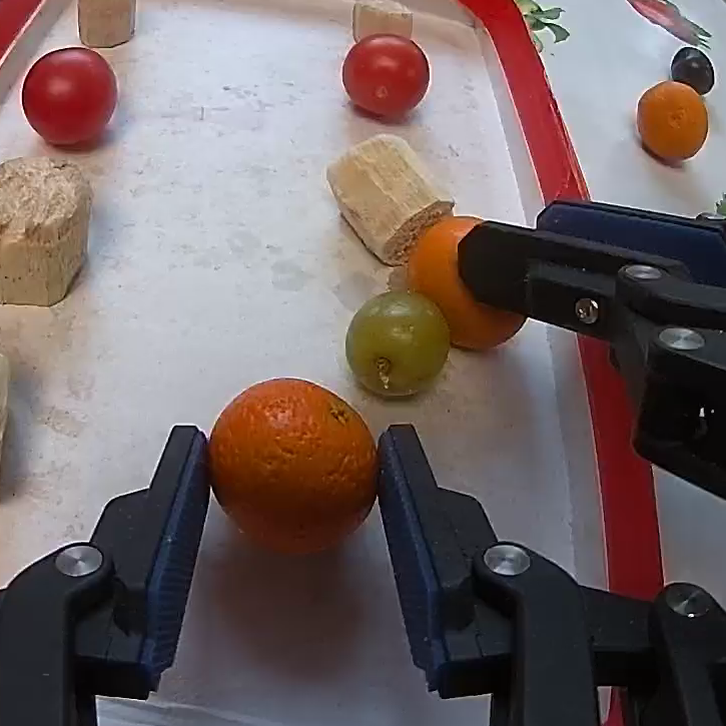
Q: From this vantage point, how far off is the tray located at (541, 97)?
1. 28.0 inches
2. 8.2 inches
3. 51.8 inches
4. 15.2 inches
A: 2.
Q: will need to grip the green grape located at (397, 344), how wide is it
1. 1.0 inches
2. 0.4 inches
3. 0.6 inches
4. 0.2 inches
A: 1.
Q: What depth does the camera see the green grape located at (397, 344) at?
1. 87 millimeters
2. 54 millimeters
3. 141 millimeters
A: 3.
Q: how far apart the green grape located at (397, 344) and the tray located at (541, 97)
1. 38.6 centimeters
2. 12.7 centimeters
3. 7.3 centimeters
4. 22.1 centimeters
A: 2.
